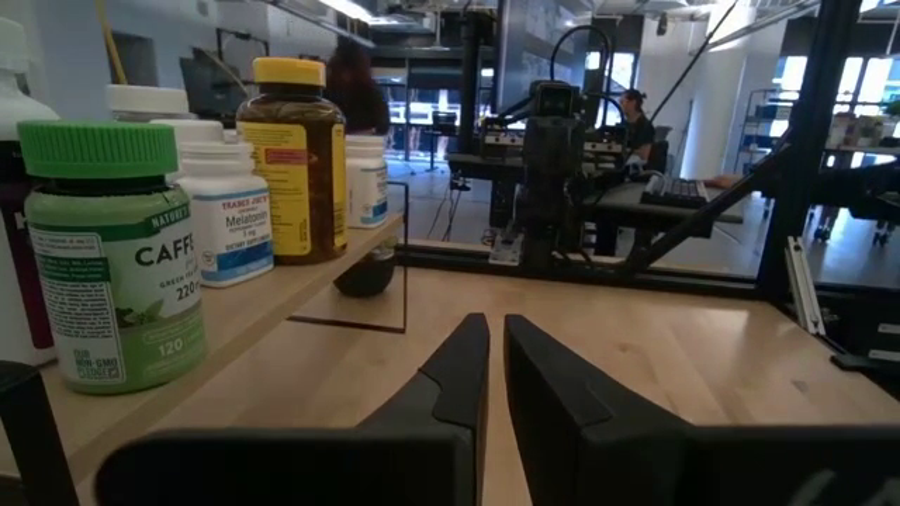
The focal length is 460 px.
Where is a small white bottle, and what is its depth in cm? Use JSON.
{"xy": [220, 183], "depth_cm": 25.1}
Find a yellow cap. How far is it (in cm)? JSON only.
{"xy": [288, 70], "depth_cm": 28.6}
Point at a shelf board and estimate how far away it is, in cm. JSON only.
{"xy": [101, 420], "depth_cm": 15.0}
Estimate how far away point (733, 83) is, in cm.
452.4
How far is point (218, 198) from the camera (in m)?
0.249
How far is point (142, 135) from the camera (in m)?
0.151
